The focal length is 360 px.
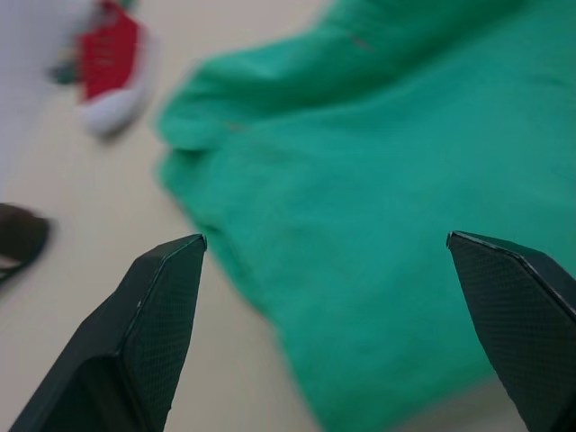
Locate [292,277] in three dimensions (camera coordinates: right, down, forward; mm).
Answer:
(2, 28, 160)

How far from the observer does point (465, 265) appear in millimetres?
93

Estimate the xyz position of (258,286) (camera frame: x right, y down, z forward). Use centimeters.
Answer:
(-1.4, 3.4, 17.1)

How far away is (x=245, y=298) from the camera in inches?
7.10

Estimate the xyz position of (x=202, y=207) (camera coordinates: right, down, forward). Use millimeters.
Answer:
(-54, -5, 222)

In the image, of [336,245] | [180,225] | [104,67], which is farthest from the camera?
[104,67]

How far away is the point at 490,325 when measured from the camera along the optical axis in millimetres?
81

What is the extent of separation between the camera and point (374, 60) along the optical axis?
19.0 cm

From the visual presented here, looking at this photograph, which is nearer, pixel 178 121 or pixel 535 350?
pixel 535 350

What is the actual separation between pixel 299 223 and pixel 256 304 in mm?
45

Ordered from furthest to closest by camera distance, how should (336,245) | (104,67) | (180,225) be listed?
(104,67) → (180,225) → (336,245)

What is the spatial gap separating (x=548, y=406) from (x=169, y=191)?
0.233m

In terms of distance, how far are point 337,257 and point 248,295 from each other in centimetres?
5.3

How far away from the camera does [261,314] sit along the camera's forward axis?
0.169 meters

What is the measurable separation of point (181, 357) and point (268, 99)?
0.172 meters

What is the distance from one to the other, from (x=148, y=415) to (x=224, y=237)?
0.470 feet

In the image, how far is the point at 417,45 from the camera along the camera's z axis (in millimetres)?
183

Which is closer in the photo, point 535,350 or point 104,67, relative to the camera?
point 535,350

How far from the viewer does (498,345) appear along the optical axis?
7.8 cm

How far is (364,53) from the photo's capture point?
190mm

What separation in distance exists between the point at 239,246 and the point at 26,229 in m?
0.252

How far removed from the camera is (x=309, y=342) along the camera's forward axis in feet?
0.455
